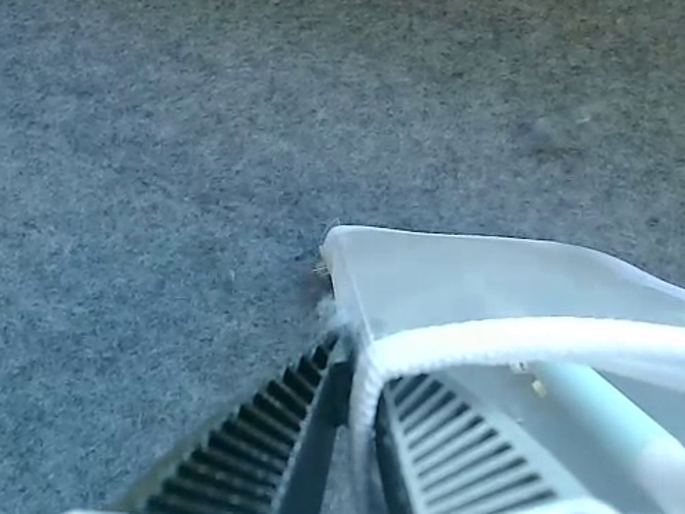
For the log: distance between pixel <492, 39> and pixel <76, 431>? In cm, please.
About 31.0 centimeters, straight-line.
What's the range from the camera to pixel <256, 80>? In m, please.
0.374 meters.
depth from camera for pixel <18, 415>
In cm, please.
I'd estimate 29.0 centimeters.
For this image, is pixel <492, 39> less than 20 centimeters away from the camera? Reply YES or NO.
NO
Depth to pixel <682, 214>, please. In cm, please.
31.2 centimeters or so.
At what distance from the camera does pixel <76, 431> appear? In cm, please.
The depth is 28.4 centimeters.
